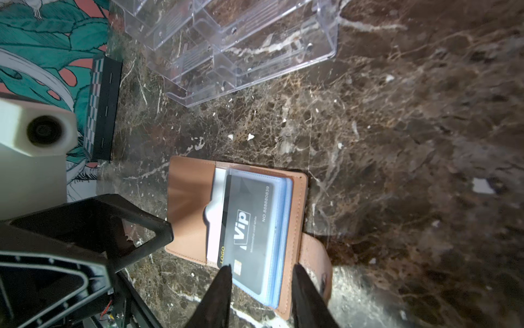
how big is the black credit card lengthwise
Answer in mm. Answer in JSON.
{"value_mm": 86}
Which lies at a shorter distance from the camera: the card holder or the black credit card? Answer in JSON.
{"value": "black credit card"}
